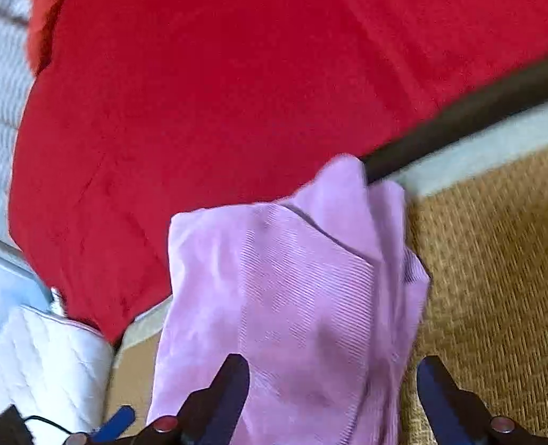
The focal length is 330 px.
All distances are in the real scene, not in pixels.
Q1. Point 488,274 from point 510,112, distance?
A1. Point 488,274 and point 510,112 sit about 149 mm from each other.

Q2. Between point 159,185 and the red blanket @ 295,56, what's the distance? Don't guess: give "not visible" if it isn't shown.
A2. Measured in 3D, the distance from point 159,185 to the red blanket @ 295,56 is 250 mm.

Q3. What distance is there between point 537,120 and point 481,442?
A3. The straight-line distance between point 537,120 and point 481,442 is 268 mm.

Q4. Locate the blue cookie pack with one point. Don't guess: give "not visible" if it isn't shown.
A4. not visible

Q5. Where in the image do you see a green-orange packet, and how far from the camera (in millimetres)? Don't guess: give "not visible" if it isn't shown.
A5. not visible

